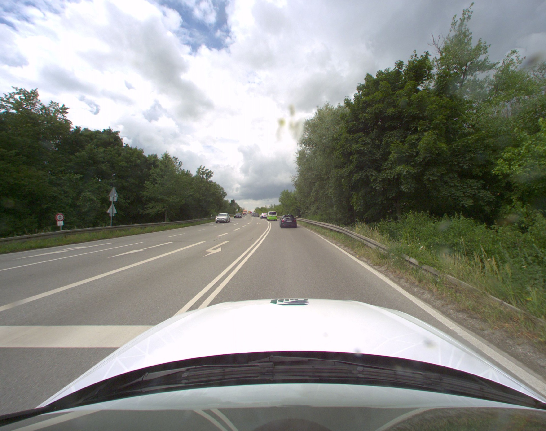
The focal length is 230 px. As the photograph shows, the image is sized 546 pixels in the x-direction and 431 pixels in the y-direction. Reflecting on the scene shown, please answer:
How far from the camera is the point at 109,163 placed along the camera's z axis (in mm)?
31430

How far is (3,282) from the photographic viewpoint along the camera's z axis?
5.83m

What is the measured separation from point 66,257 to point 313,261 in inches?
372

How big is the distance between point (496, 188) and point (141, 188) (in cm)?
3785

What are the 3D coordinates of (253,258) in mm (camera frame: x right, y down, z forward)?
(-646, 1463, 7940)

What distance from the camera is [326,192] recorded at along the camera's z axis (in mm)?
21531

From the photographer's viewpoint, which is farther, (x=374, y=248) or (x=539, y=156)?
(x=539, y=156)

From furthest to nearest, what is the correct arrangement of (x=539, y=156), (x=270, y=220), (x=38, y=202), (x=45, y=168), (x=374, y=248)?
(x=270, y=220) → (x=45, y=168) → (x=38, y=202) → (x=539, y=156) → (x=374, y=248)

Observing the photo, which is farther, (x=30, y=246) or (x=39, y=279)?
(x=30, y=246)

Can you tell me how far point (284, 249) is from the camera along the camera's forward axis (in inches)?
387

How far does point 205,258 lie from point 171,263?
1.18 m

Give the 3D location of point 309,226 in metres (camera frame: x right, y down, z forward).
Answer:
(4.00, 1.19, 24.26)

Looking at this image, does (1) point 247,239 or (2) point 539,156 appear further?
(1) point 247,239

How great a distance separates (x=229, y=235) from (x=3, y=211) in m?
19.1

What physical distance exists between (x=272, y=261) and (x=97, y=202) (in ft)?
89.7

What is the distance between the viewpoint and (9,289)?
5.29m

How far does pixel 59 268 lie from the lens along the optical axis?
7379 millimetres

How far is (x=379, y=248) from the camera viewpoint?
7.25 meters

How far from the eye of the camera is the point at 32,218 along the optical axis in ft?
72.4

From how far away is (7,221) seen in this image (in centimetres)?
2046

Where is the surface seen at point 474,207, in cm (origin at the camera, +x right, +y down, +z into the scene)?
(1172, -44, 1265)

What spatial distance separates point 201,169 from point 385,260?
4831 centimetres

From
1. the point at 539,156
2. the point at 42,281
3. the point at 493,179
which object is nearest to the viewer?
the point at 42,281
